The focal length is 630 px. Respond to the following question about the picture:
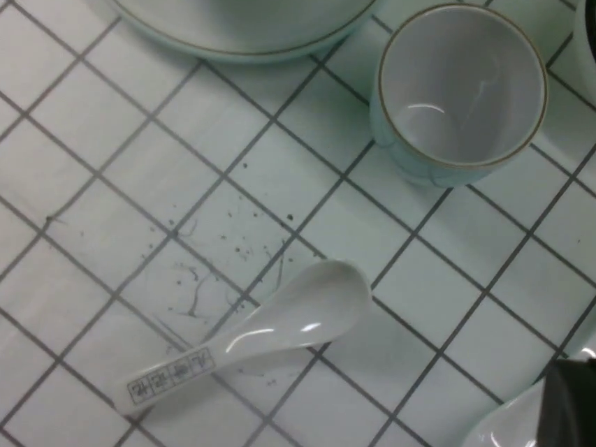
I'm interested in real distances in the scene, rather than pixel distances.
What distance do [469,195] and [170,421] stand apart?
191 mm

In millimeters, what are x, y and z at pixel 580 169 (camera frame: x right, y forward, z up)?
(156, 339, 30)

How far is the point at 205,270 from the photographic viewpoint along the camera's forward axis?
326 millimetres

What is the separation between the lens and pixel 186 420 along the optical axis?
1.023 feet

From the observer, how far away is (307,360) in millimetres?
318

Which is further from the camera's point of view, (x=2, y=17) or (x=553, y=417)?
(x=2, y=17)

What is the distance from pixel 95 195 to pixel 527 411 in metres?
0.244

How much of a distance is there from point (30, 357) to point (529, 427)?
0.247 m

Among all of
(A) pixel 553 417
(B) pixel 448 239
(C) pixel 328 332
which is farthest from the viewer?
(B) pixel 448 239

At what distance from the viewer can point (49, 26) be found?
350mm

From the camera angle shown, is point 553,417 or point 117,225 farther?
point 117,225

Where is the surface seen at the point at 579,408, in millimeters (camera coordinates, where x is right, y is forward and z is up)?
(42, 90, -27)

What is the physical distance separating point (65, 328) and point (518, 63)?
24.7cm

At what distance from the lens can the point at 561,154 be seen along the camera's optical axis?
340 millimetres

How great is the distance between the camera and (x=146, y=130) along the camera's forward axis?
340mm

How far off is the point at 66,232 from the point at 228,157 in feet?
0.290

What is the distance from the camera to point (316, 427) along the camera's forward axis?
12.25 inches

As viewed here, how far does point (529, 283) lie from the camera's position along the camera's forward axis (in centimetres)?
32.6

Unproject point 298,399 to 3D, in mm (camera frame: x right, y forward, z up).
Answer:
(0, 314, -88)

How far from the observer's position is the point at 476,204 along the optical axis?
33.4cm

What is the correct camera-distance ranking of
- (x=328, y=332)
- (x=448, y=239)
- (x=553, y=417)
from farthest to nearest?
1. (x=448, y=239)
2. (x=328, y=332)
3. (x=553, y=417)

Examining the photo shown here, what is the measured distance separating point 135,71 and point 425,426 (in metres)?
0.237

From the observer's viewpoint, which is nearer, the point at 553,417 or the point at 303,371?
the point at 553,417
